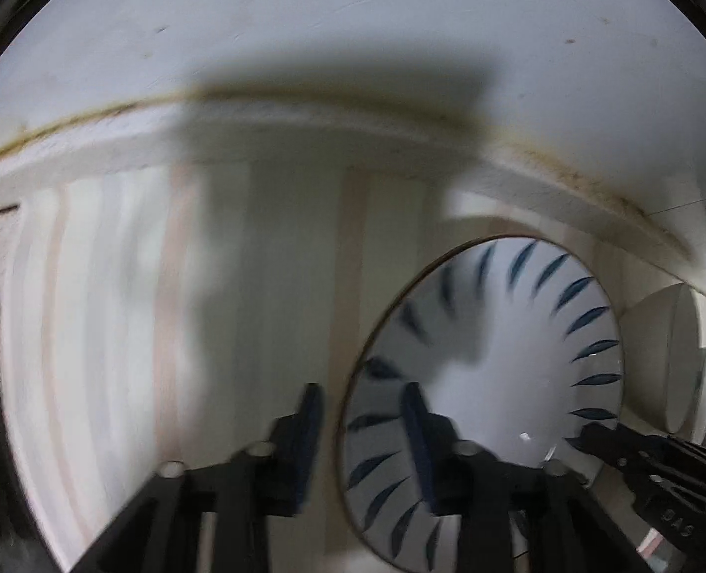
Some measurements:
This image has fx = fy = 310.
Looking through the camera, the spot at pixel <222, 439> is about 0.12 m away.
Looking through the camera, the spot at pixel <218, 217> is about 0.13 m away.
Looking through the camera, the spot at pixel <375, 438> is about 0.11 m away.
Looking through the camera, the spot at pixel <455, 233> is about 0.15 m away.
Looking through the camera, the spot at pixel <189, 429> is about 0.11 m away.
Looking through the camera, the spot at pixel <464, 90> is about 0.11 m away.
